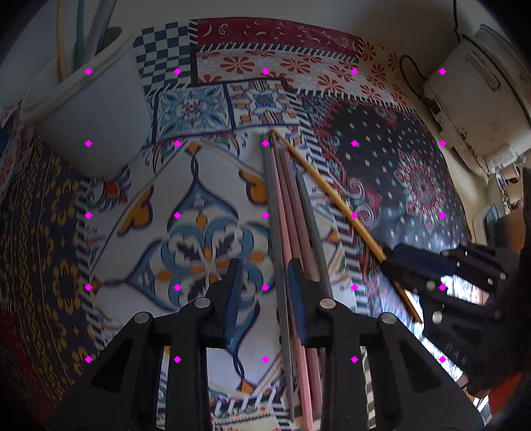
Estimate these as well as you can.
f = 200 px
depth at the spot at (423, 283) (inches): 4.1
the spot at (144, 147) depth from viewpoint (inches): 5.4
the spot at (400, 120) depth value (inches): 8.7
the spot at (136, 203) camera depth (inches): 4.9
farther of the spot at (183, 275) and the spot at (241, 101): spot at (241, 101)
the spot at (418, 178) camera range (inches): 7.6
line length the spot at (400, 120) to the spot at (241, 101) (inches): 8.7
